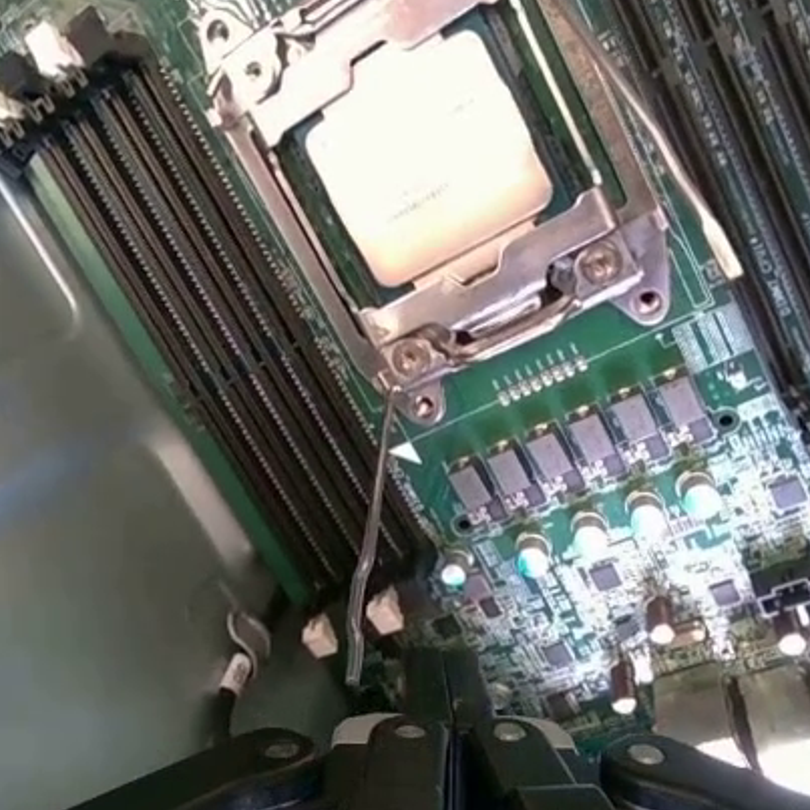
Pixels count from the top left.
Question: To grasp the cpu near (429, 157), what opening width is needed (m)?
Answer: roughly 0.042 m

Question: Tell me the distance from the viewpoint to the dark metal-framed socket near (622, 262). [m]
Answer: roughly 0.162 m

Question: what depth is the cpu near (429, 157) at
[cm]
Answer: roughly 16.3 cm

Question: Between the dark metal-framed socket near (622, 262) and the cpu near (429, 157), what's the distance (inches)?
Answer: roughly 1.8 in

